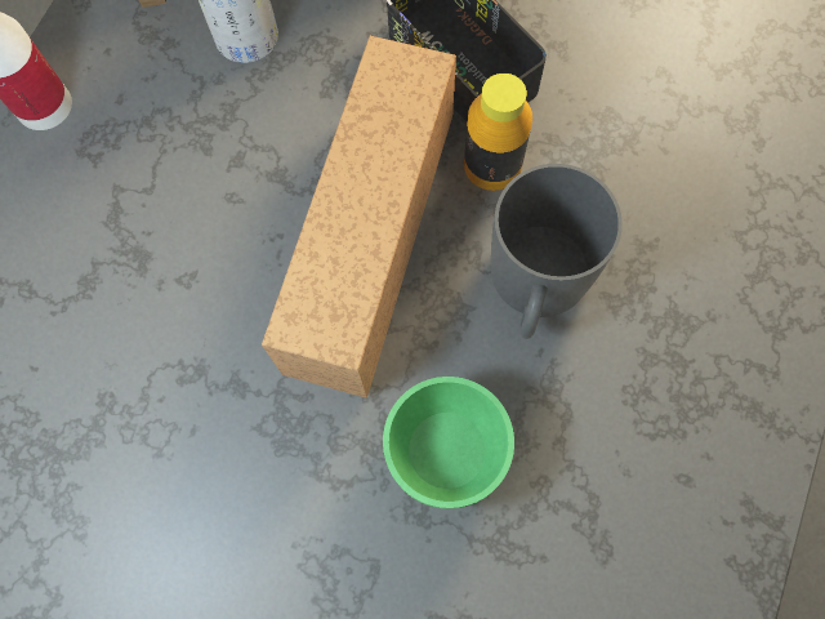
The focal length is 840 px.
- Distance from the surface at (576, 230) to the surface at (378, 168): 160 mm
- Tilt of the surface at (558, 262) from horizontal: 0°
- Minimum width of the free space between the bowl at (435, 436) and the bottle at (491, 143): 163 mm
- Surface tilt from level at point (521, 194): 88°
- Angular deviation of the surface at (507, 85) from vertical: 90°
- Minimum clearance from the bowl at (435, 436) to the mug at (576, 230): 45 mm
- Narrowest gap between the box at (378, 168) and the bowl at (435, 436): 26 mm
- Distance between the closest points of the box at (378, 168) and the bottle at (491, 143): 19 mm
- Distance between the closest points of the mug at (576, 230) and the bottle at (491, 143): 31 mm
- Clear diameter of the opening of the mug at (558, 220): 78 mm
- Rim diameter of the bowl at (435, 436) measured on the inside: 78 mm
